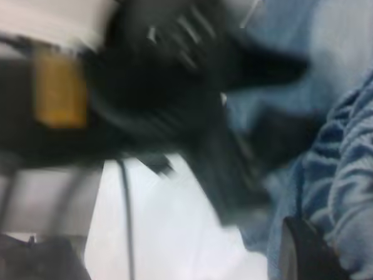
Operator: Pixel (51, 193) or pixel (1, 237): which one is farther away from the camera?
Robot: pixel (51, 193)
Operator: How far off is pixel (12, 231) from whoever took this picture, in metres? Leave out the unit.
Robot: 3.11
Operator: am i right that pixel (63, 185) is further from camera than pixel (60, 264)
Write 1 for yes and 0 for no.
Robot: 1
